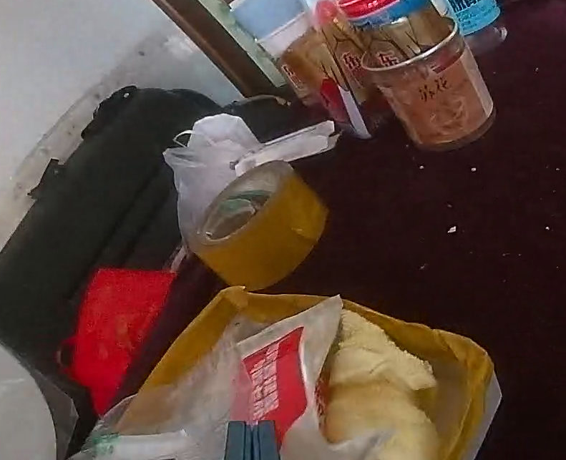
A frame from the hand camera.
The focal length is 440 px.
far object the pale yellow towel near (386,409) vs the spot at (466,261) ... spot at (466,261)
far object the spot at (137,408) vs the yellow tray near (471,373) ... spot at (137,408)
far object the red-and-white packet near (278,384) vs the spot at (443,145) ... spot at (443,145)
